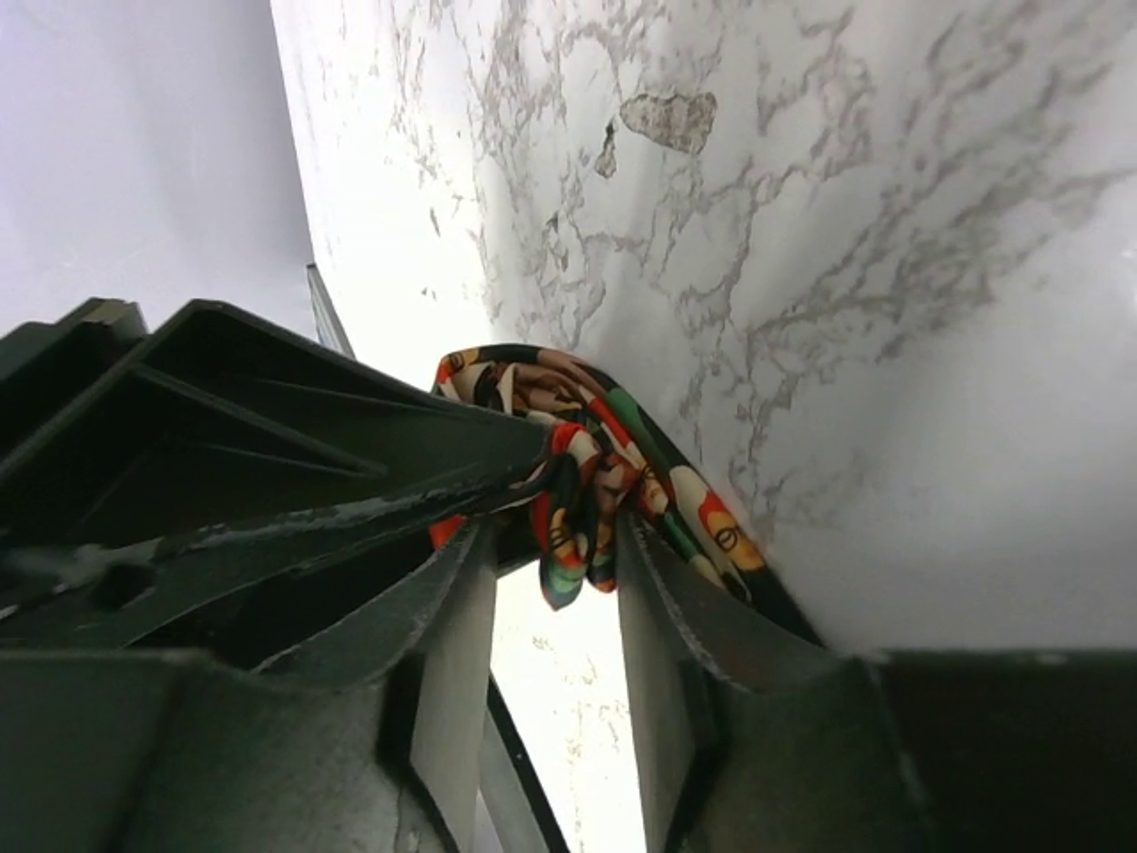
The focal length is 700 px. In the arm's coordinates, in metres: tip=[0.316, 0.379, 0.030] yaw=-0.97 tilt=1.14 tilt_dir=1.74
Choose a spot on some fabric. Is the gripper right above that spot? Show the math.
Fabric: at (610, 461)
Spot straight below the gripper: (571, 520)
Offset right in the picture ≈ 0.004 m
Offset up in the picture ≈ 0.014 m
Picture right, in the arm's axes = (cos(yaw), sin(yaw)) = (cos(-0.97), sin(-0.97)) = (0.565, -0.825)
Picture up, in the arm's axes = (-sin(yaw), cos(yaw)) = (0.825, 0.565)
Move = offset right * picture right + offset up * picture up = 0.004 * (0.565, -0.825) + 0.014 * (0.825, 0.565) = (0.014, 0.005) m
Target = tip + move = (0.316, 0.379) + (0.014, 0.005) = (0.330, 0.384) m
Distance to move = sqrt(0.014^2 + 0.005^2) = 0.015 m
Lined up (within 0.02 m)? 0.015 < 0.02, so yes
